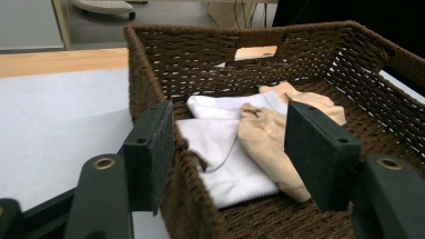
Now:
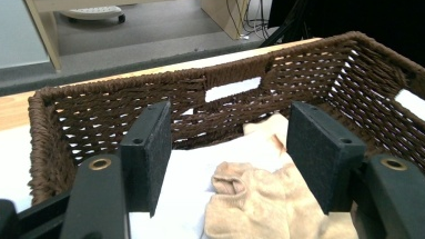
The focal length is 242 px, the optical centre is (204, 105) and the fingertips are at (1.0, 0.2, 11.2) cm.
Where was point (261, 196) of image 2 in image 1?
[276, 125]
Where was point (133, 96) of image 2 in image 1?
[187, 41]
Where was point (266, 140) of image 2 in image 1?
[278, 97]
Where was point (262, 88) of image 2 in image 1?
[277, 56]
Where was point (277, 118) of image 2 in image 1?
[286, 84]
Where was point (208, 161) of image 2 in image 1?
[233, 106]
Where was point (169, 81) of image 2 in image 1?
[213, 35]
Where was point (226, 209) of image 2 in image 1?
[252, 128]
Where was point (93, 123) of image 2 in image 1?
[155, 59]
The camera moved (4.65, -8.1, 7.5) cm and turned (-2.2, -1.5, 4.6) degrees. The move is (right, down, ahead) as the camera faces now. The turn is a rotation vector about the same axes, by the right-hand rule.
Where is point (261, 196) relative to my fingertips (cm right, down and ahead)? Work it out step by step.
Match in image 1: (276, 125)
Lens distortion: small
Corrected for the turn = (276, 125) rotated by (2.2, 1.5, -4.6) degrees = (284, 110)
Parallax in y = 110 - 196 = -86 px
Pixels from centre = 110 - 105 = 5 px
Depth = (focal length * move down - pixels from centre * move ahead) / parallax = (242 * (-8.1) - 5 * 7.5) / (-86) = (-1960.2 - 37.5) / (-86) = -1997.7 / (-86) = 23.2 cm
Right of the camera = (x - centre x) * depth / focal length = (261 - 204) * 23.2 / 242 = 5.5 cm
Down from the camera = (y - centre y) * depth / focal length = (196 - 105) * 23.2 / 242 = 8.7 cm
From the fingertips = (right, down, depth) - fingertips = (5.5, 8.7, 23.2) - (1.0, 0.2, 11.2) = (4.5, 8.5, 12.0) cm
Between the fingers? no
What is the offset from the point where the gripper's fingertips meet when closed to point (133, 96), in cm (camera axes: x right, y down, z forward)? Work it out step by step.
Match in image 1: (187, 41)
Lens distortion: small
Corrected for the turn = (187, 41) rotated by (2.2, 1.5, -4.6) degrees = (188, 32)
Parallax in y = 32 - 96 = -64 px
Pixels from centre = 32 - 105 = -73 px
Depth = (focal length * move down - pixels from centre * move ahead) / parallax = (242 * (-8.1) - (-73) * 7.5) / (-64) = (-1960.2 - (-547.5)) / (-64) = -1412.7 / (-64) = 22.1 cm
Right of the camera = (x - centre x) * depth / focal length = (133 - 204) * 22.1 / 242 = -6.5 cm
Down from the camera = (y - centre y) * depth / focal length = (96 - 105) * 22.1 / 242 = -0.8 cm
From the fingertips = (right, down, depth) - fingertips = (-6.5, -0.8, 22.1) - (1.0, 0.2, 11.2) = (-7.5, -1.0, 10.9) cm
Between the fingers? no
